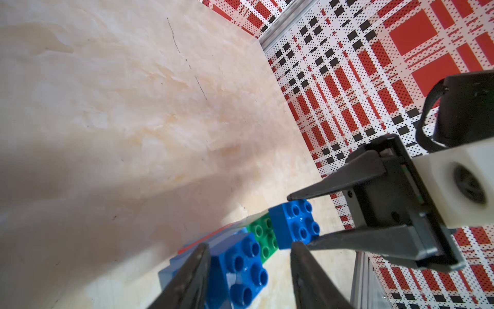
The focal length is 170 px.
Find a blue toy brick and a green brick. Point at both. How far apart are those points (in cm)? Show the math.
Blue toy brick: pixel (296, 226), depth ≈ 13.9 cm
Green brick: pixel (259, 228), depth ≈ 14.9 cm
Difference across the image ≈ 2.9 cm
Depth difference = 14.9 − 13.9 = 1.0 cm
Total distance = √(difference across the image² + depth difference²) = √(2.9² + 1.0²) = 3.1 cm
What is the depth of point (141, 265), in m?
0.146
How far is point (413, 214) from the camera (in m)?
0.127
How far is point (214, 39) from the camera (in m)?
0.374
